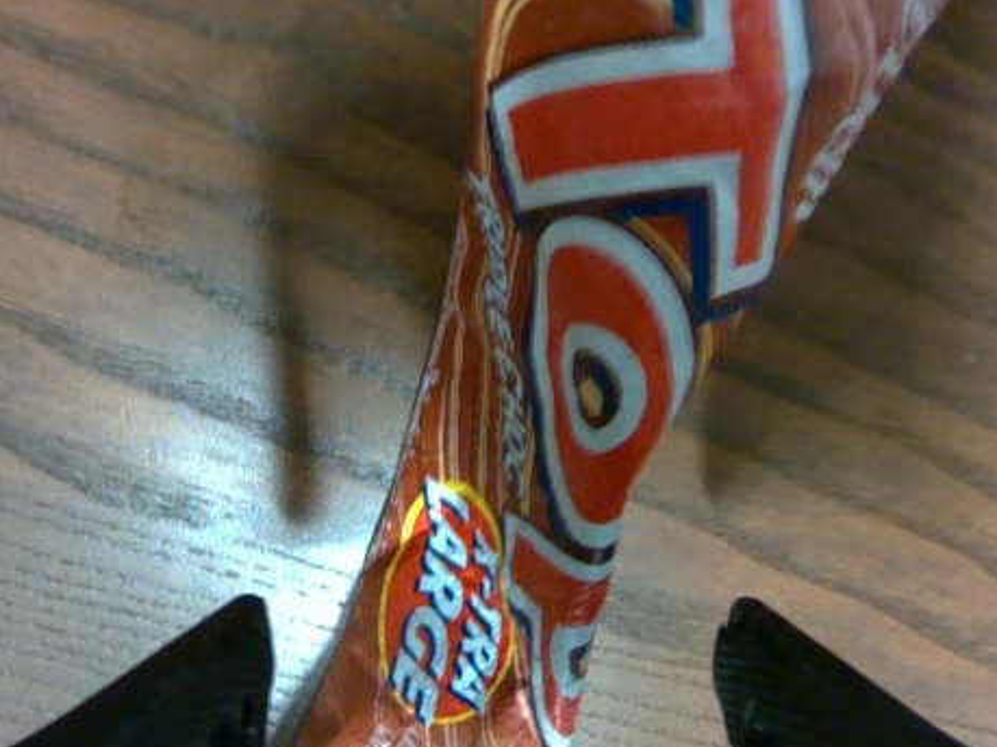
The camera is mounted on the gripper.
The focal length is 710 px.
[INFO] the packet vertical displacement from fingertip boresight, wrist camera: 67mm up
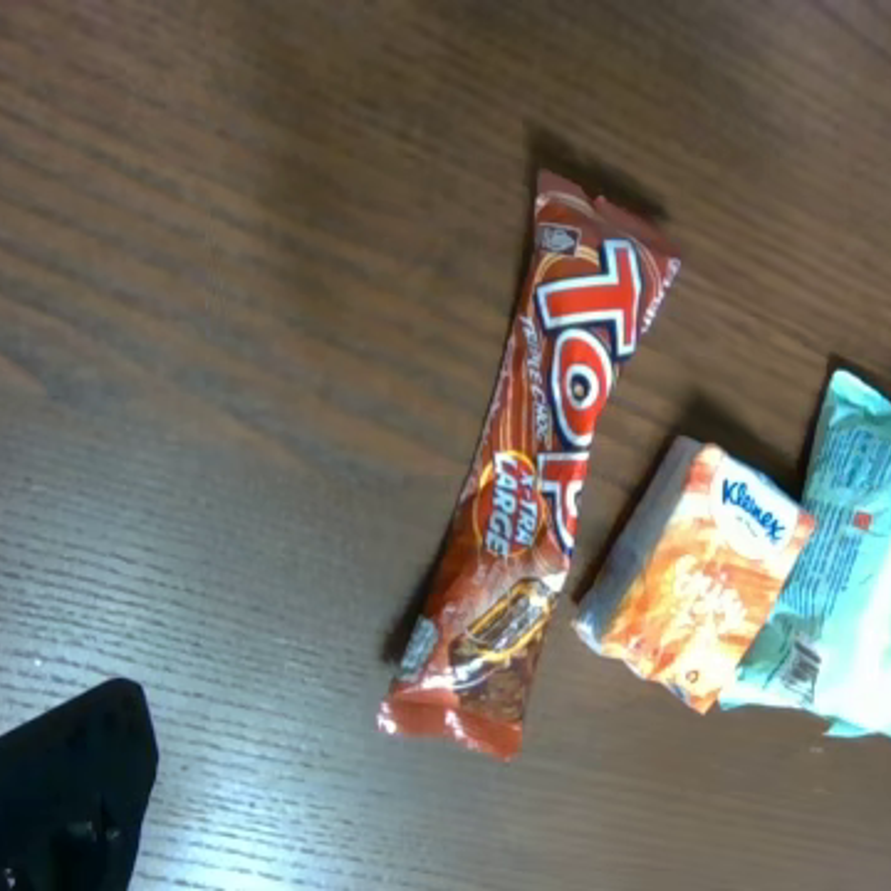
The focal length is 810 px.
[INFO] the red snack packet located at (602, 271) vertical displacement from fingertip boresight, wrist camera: 17mm up
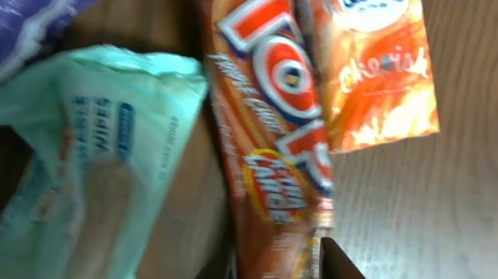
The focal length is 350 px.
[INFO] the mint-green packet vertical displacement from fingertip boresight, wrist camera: 38mm up
